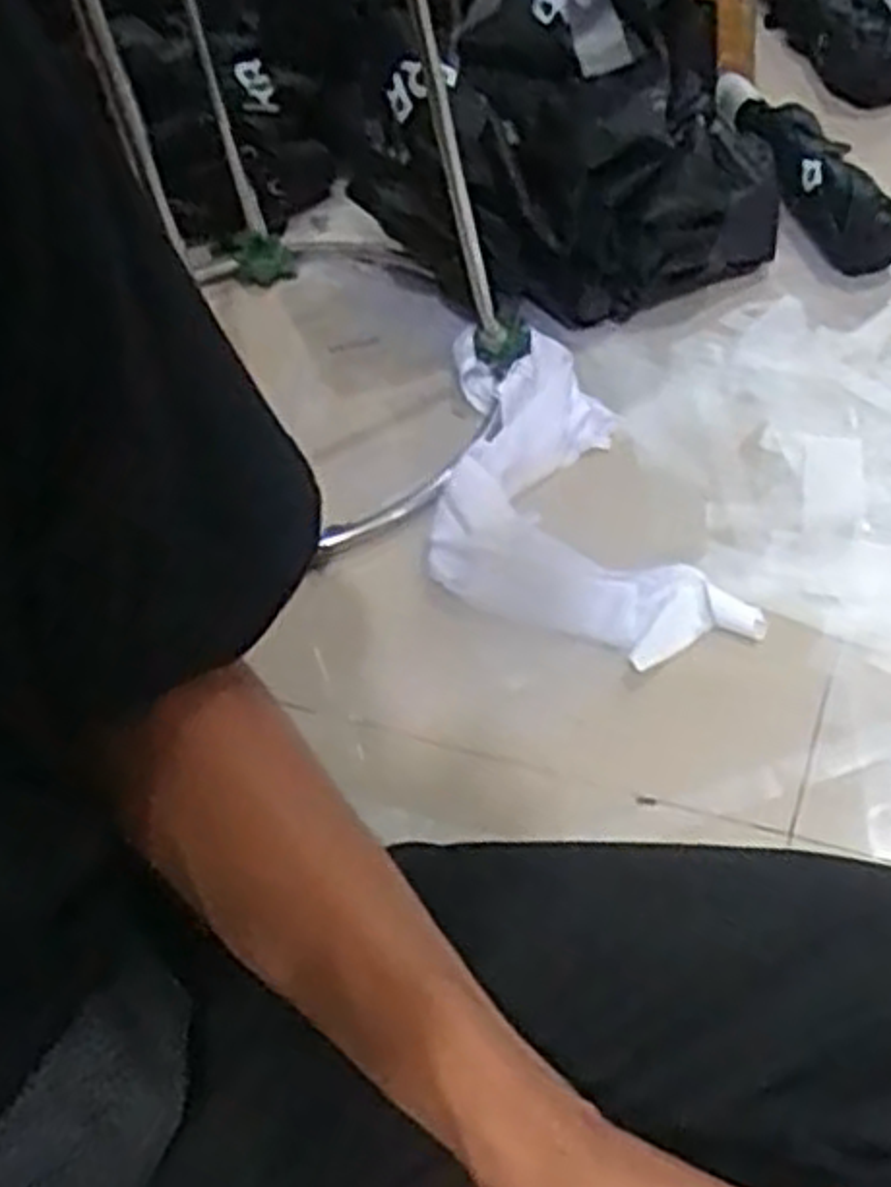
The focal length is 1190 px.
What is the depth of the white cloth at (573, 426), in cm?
81.9
